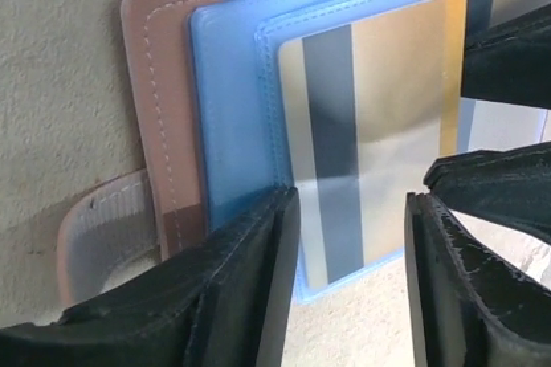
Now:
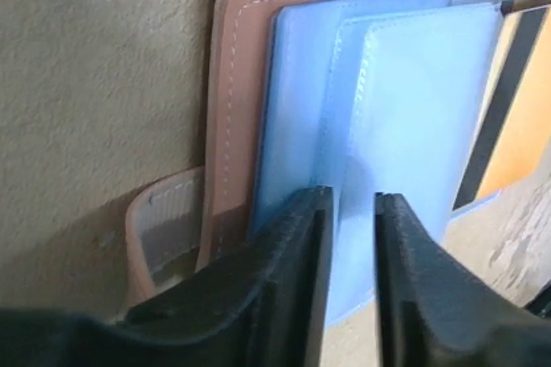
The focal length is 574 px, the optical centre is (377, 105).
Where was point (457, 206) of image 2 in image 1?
hidden
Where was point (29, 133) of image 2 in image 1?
[37, 67]
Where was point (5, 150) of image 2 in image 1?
[14, 80]
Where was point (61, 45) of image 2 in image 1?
out of view
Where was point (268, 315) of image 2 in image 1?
on the gripper
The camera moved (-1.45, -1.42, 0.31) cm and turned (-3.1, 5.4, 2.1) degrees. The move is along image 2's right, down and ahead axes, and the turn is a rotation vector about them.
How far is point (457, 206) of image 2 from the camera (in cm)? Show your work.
Match in image 1: hidden, so can't triangulate
Depth by eye: about 21.4 cm
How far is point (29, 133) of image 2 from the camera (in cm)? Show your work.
Match in image 1: (37, 67)
Lens distortion: small
With the camera's turn undone = (37, 67) rotated by (3.1, -5.4, -2.1) degrees = (-44, 47)
Shift in y = 47 - 133 = -86 px
Pixels from centre = 47 - 105 = -58 px
Depth = (focal length * move down - pixels from centre * move ahead) / shift = (574 * (-1.42) - (-58) * 0.31) / (-86) = (-815.08 - (-17.98)) / (-86) = -797.1 / (-86) = 9.3 cm
